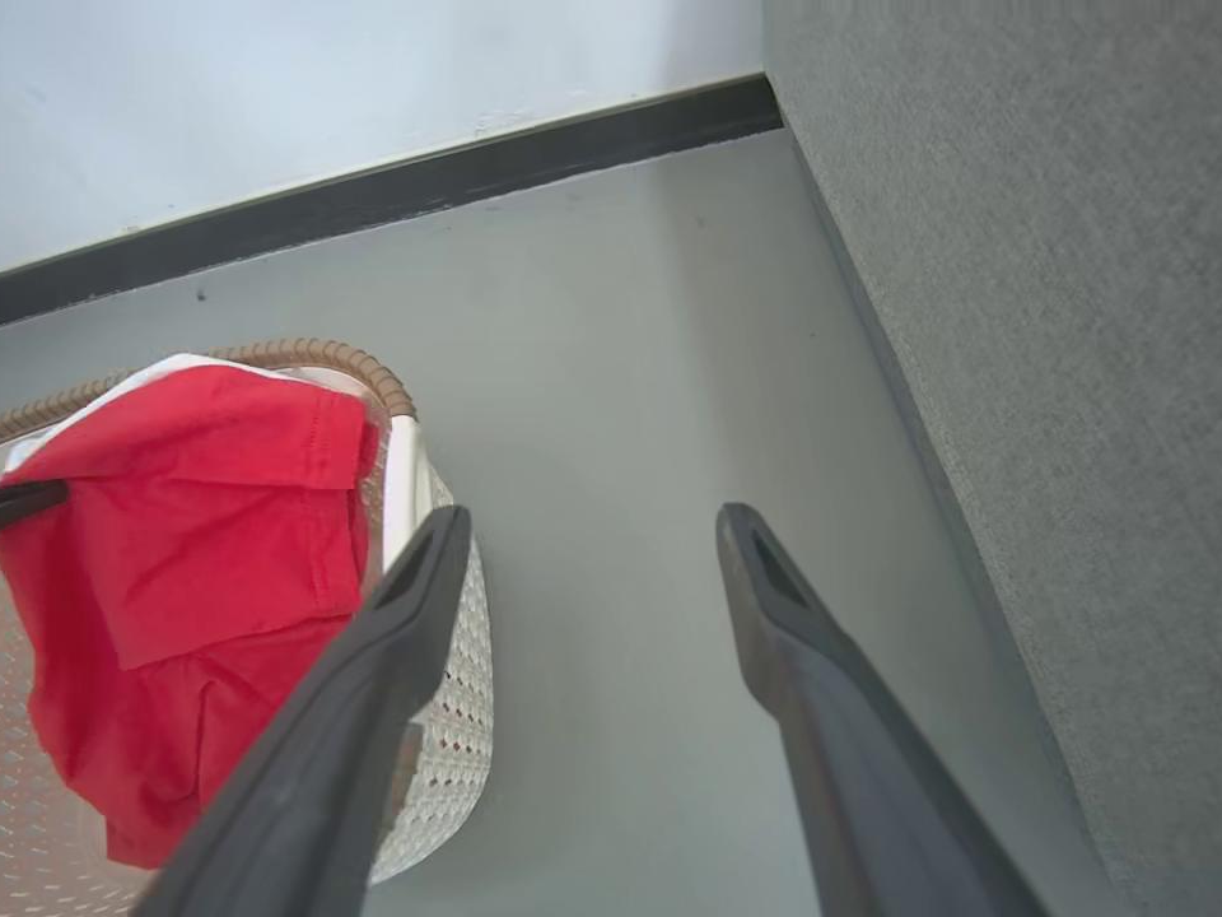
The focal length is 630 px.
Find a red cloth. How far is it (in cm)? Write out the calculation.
Pixel: (183, 577)
Opposite edges: (37, 731), (302, 383)
Size in pixels = √((302 - 37)² + (731 - 383)²) = 437 px
Real size ≈ 17.8 cm
Distance = focal length · real size / size in pixels = 630 · 17.8 / 437 = 25.7 cm
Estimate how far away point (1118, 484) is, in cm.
14.4
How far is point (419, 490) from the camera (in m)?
0.224
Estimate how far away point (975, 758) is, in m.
0.295
